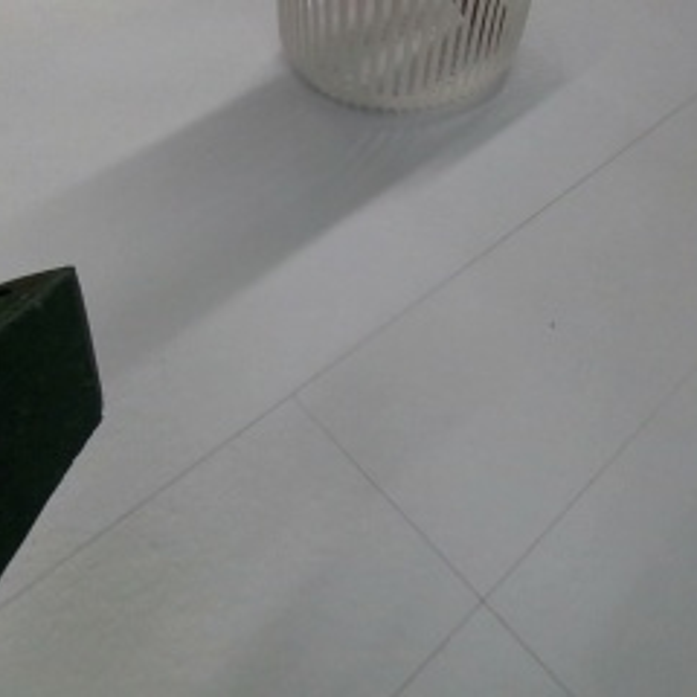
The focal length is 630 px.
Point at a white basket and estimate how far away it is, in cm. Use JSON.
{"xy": [396, 53], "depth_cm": 27.5}
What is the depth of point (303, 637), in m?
0.18
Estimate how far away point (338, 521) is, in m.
0.20
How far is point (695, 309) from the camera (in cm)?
26.3
